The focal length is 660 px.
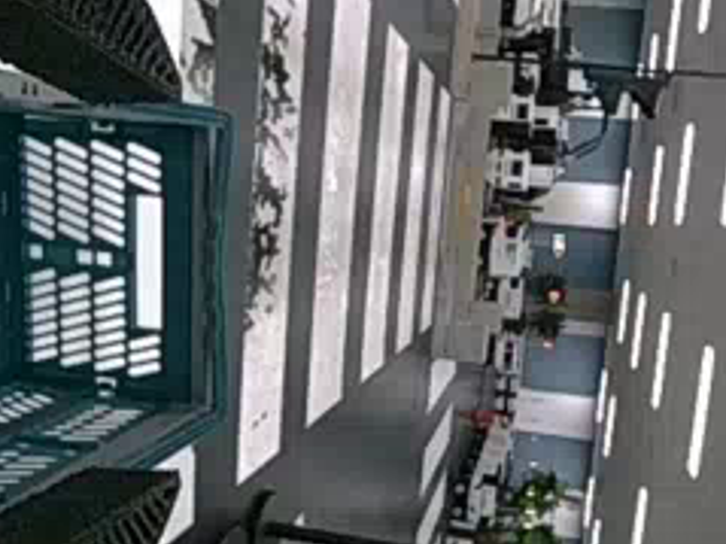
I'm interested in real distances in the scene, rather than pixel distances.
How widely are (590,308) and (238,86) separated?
13317 mm

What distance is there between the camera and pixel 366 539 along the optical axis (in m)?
2.780

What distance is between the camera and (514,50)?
24.206 feet

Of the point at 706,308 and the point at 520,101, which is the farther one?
the point at 520,101

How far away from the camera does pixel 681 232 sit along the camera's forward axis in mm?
7851

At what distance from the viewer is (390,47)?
4.115 metres

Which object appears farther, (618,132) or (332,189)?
(618,132)

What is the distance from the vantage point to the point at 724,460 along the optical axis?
5090 millimetres

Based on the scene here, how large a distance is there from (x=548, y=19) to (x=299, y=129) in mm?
6872

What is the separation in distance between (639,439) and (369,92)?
741.6 cm

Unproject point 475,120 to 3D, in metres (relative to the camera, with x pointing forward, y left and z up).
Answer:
(7.225, -1.253, 1.677)

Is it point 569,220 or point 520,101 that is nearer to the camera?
point 520,101

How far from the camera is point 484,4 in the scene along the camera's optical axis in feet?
22.460

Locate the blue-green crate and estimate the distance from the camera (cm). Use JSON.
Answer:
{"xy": [211, 256], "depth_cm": 41.9}

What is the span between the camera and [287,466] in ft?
10.304

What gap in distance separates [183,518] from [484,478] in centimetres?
845.6

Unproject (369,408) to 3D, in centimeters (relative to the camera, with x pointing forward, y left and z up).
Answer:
(449.2, -5.2, -93.4)

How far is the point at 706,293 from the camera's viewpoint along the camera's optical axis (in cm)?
641.9
